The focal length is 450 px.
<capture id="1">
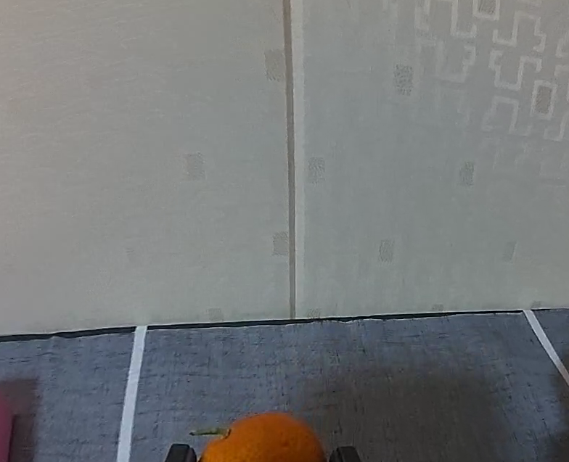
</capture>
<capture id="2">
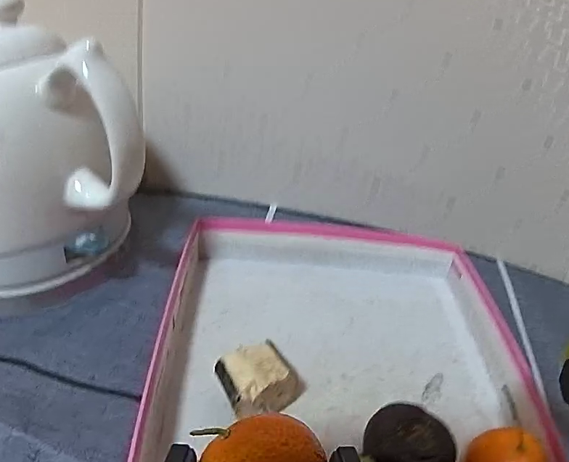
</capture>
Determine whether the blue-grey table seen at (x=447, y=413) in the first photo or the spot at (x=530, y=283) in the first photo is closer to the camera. That's the blue-grey table seen at (x=447, y=413) in the first photo.
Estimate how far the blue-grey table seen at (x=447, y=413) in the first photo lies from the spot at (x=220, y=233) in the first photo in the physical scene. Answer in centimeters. Around 12.0 cm.
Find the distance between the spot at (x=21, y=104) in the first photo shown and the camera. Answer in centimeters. 15.7 cm.
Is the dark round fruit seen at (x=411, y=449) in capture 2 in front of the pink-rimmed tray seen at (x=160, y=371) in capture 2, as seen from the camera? Yes.
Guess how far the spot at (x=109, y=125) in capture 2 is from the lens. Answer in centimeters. The depth is 19.2 cm.
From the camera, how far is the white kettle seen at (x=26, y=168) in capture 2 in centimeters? It's about 20.9 cm away.
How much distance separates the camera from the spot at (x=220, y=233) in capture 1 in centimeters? Around 19.7 cm.
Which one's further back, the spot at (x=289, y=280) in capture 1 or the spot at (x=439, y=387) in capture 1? The spot at (x=289, y=280) in capture 1 is further away.
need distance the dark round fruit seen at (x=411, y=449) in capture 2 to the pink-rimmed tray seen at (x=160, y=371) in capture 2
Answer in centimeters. Looks like 11.6 cm.
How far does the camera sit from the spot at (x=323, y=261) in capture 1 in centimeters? It's about 20.8 cm away.
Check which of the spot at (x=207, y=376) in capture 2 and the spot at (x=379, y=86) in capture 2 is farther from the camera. The spot at (x=379, y=86) in capture 2 is further away.
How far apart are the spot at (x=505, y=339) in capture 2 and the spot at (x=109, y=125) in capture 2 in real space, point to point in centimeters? About 23.4 cm.
